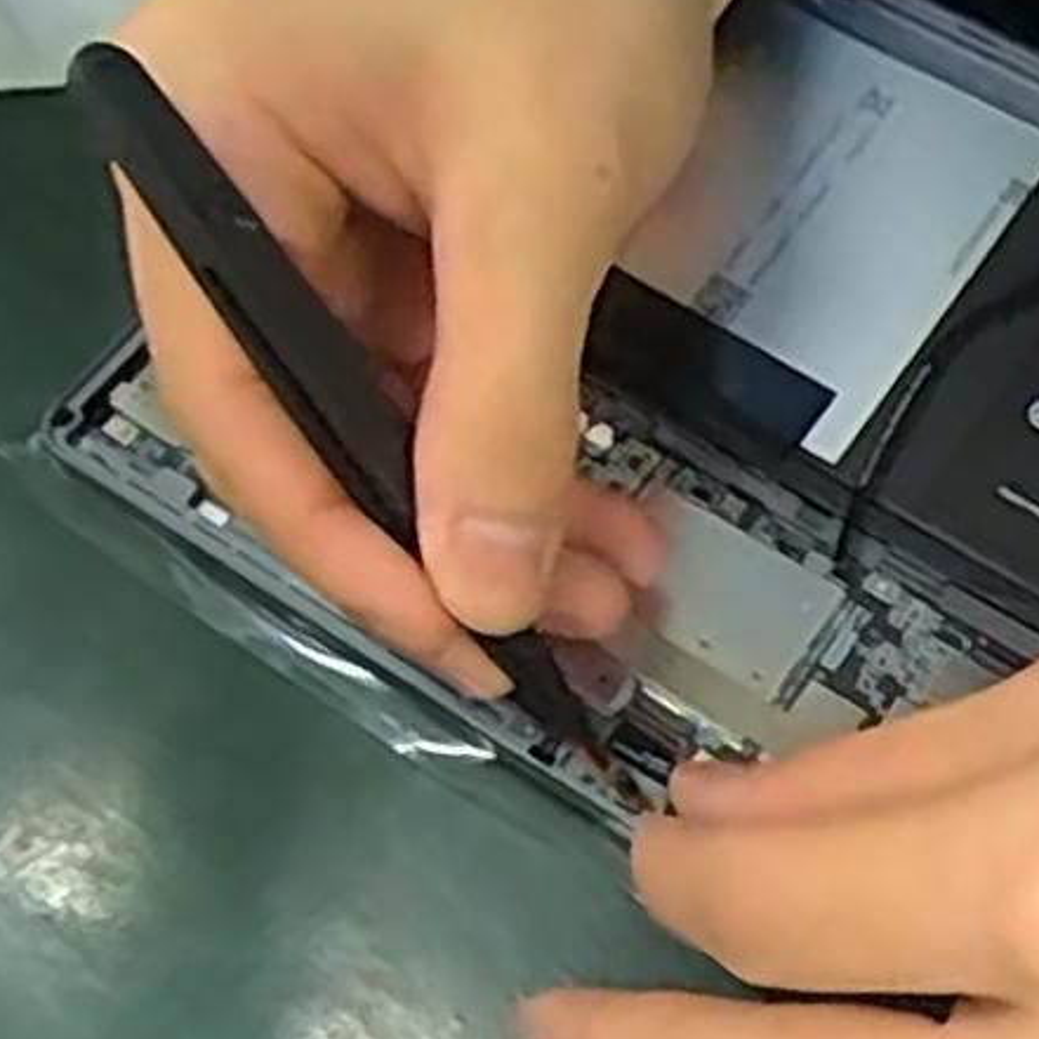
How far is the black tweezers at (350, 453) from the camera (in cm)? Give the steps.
Opposite edges: (86, 48), (633, 810)
Physical span across the line of sight ≈ 12.8 cm
Span in the image = √((633 - 86)² + (810 - 48)²) = 938 px
Focal length ≈ 1530 px
Depth = focal length · physical span / span in the image = 1530 · 12.8 / 938 = 20.9 cm
